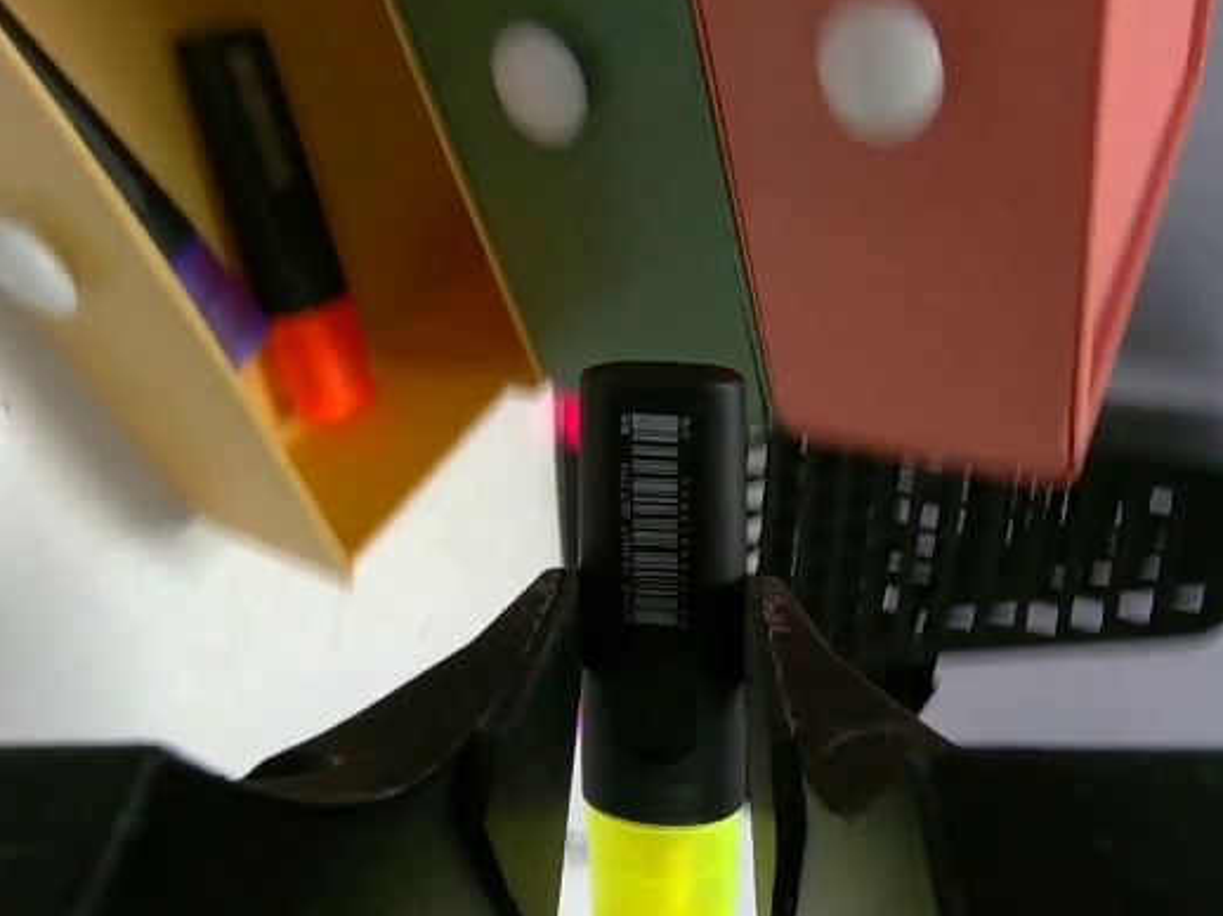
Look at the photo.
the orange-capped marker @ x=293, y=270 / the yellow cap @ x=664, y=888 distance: 19.4 cm
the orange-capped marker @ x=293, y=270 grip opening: 2.4 cm
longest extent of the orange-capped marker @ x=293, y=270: 10.5 cm
